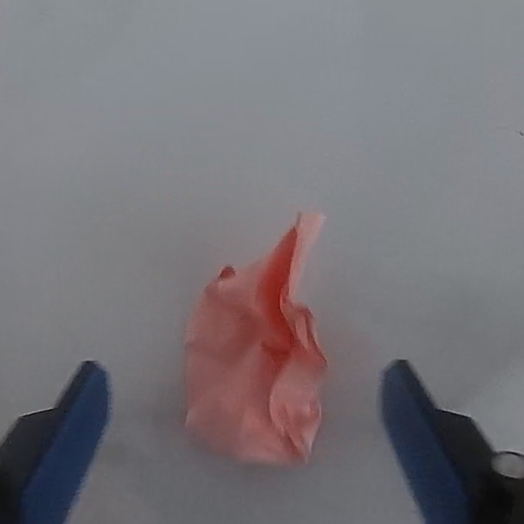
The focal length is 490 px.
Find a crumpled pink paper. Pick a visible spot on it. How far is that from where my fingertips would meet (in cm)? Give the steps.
Where the fingertips would meet: pixel (247, 379), depth ≈ 12.9 cm
Crumpled pink paper: pixel (258, 366), depth ≈ 13.4 cm
Ahead = object depth - fingertip depth = 13.4 - 12.9 = 0.5 cm
Right of the fingertips ≈ 0.3 cm
Down from the fingertips ≈ -0.3 cm
Straight-line distance = √(ahead² + right² + down²) = √(0.5² + 0.3² + (-0.3)²) = 0.7 cm
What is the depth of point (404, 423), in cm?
9.4
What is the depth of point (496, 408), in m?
0.127
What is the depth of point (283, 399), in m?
0.130
